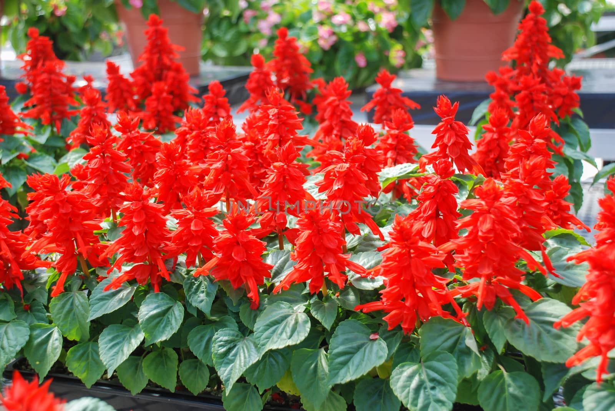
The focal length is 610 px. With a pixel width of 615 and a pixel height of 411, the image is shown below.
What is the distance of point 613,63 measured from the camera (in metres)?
3.88

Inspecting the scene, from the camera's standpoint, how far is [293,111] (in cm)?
144

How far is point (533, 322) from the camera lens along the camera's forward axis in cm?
98

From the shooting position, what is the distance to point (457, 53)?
3188 mm

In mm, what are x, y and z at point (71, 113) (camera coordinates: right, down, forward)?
(-851, -333, 2191)

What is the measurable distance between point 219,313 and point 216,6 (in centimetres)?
287

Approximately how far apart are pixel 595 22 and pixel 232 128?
11.1ft

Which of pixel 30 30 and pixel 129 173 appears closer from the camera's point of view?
pixel 129 173

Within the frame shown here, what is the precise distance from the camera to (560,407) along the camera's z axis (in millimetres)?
874

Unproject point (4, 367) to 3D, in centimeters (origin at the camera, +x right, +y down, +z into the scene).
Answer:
(-58, 31, 116)

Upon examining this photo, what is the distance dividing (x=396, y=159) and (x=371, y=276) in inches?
19.6

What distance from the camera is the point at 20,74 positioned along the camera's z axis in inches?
161

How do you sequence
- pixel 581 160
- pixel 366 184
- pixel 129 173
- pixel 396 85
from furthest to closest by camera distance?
1. pixel 396 85
2. pixel 581 160
3. pixel 129 173
4. pixel 366 184

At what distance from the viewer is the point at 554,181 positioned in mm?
1222

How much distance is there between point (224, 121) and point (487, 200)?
0.60 meters

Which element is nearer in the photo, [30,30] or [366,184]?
[366,184]

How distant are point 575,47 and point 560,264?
116 inches

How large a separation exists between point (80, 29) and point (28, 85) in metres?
2.43

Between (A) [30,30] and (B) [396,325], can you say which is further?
(A) [30,30]

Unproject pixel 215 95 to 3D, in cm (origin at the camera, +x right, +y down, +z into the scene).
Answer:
(-26, -31, 172)

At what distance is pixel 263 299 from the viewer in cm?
116

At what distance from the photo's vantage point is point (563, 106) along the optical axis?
1.89m

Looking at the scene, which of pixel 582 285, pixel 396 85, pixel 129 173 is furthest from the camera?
pixel 396 85
